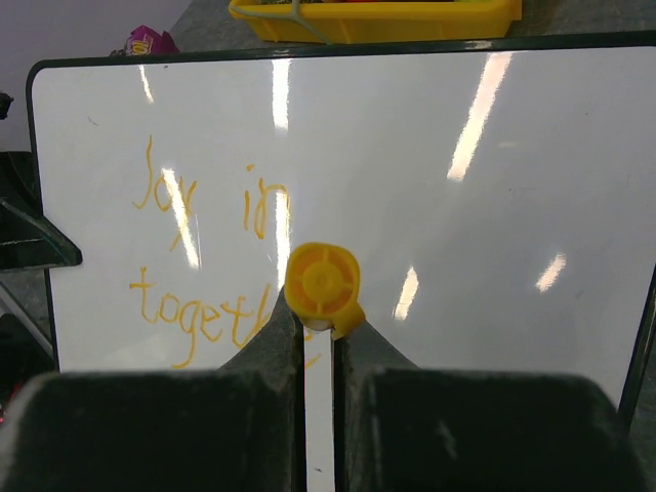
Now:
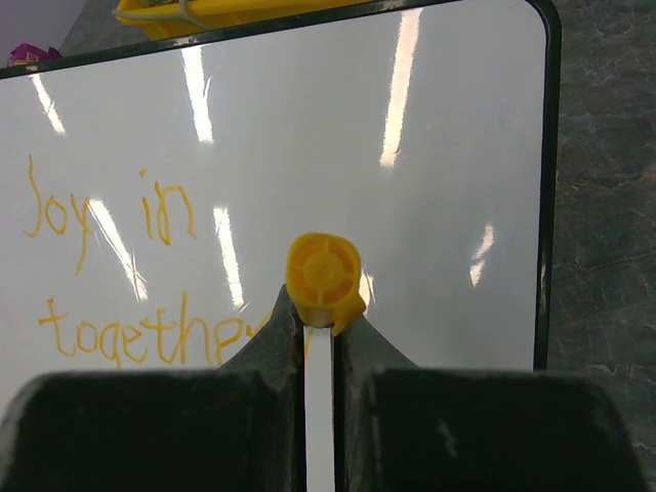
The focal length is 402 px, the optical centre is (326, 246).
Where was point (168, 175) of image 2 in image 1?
[274, 174]
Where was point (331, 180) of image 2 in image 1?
[433, 206]
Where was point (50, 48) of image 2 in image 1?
[164, 32]
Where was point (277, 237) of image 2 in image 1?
[368, 250]
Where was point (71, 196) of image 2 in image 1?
[180, 178]
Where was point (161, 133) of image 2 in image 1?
[274, 134]
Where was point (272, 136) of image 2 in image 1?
[381, 154]
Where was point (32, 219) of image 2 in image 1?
[141, 193]
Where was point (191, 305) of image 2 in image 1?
[271, 299]
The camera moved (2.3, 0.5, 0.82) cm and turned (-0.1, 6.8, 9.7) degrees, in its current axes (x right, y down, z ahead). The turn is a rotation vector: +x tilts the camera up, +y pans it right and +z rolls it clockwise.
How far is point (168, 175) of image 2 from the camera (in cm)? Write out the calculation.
In image 1: (274, 174)
Lens distortion: small
Corrected for the turn = (274, 174) rotated by (0.1, -6.8, -9.7) degrees = (213, 186)
Shift in x = 213 − 168 = 45 px
Pixels from centre = 213 − 326 = -113 px
Depth = (focal length × move right − pixels from centre × move ahead) / shift = (402 × 2.3 − (-113) × 0.82) / 45 = (924.6 − (-92.66)) / 45 = 1017.26 / 45 = 22.6 cm
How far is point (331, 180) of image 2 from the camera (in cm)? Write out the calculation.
In image 1: (433, 206)
Lens distortion: small
Corrected for the turn = (433, 206) rotated by (0.1, -6.8, -9.7) degrees = (375, 193)
Shift in x = 375 − 331 = 44 px
Pixels from centre = 375 − 326 = 49 px
Depth = (focal length × move right − pixels from centre × move ahead) / shift = (402 × 2.3 − 49 × 0.82) / 44 = (924.6 − 40.18) / 44 = 884.42 / 44 = 20.1 cm
